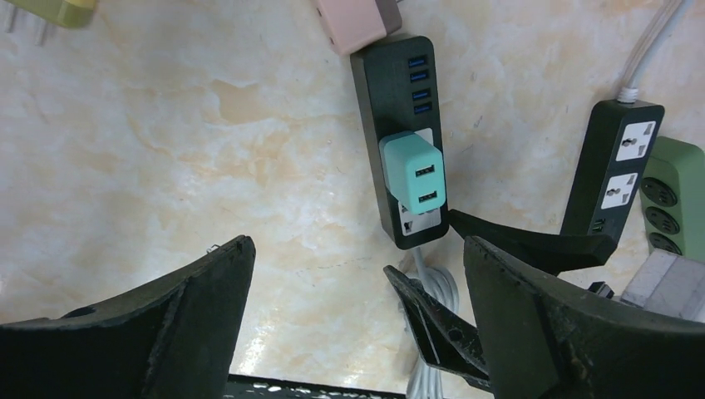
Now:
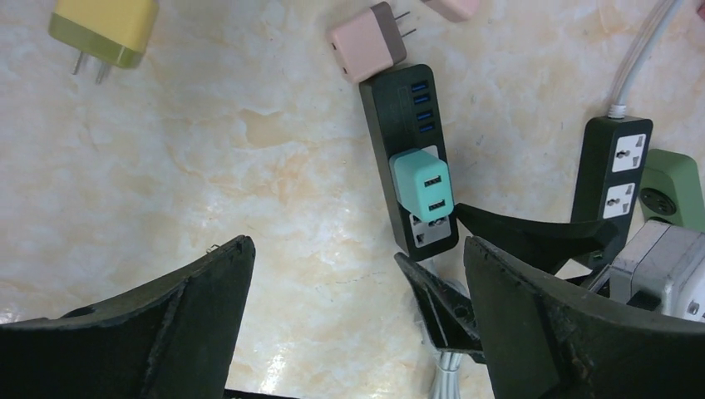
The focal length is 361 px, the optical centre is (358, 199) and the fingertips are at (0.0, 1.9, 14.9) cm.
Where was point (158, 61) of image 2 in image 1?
[113, 20]
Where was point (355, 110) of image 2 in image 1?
[343, 85]
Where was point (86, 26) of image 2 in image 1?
out of view
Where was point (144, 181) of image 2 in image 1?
[104, 158]
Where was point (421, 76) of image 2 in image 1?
[420, 49]
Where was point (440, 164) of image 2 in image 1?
[434, 152]
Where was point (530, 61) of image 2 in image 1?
[539, 36]
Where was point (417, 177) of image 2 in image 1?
[409, 165]
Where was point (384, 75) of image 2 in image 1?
[378, 47]
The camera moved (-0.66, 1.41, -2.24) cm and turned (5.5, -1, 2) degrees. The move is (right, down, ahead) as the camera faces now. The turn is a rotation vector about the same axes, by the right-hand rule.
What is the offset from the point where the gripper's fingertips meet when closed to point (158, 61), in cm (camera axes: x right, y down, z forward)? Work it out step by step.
Match in image 1: (113, 20)
Lens distortion: small
Without the rotation = (113, 20) rotated by (-5.5, 1, -2) degrees = (126, 71)
Disparity in x = 126 - 158 = -32 px
Pixels from centre = 126 - 358 = -232 px
Depth = (focal length × move right - pixels from centre × move ahead) / disparity = (361 × (-0.66) - (-232) × (-2.24)) / (-32) = (-238.26 - 519.68) / (-32) = -757.94 / (-32) = 23.7 cm
Right of the camera ≈ -13.3 cm
Down from the camera ≈ -9.2 cm
Offset = (right, down, depth) - fingertips = (-13.3, -9.2, 23.7) - (0.0, 1.9, 14.9) = (-13.3, -11.1, 8.8) cm
Between the fingers? no
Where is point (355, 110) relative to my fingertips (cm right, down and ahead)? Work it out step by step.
Match in image 1: (343, 85)
Lens distortion: small, but the parallax is too slight for a reliable depth
Depth ≈ 28.5 cm
Right of the camera = (x - centre x) × depth / focal length = (355 - 358) × 28.5 / 361 = -0.2 cm
Down from the camera = (y - centre y) × depth / focal length = (110 - 199) × 28.5 / 361 = -7.0 cm
Offset = (right, down, depth) - fingertips = (-0.2, -7.0, 28.5) - (0.0, 1.9, 14.9) = (-0.2, -8.9, 13.6) cm
Between the fingers? no
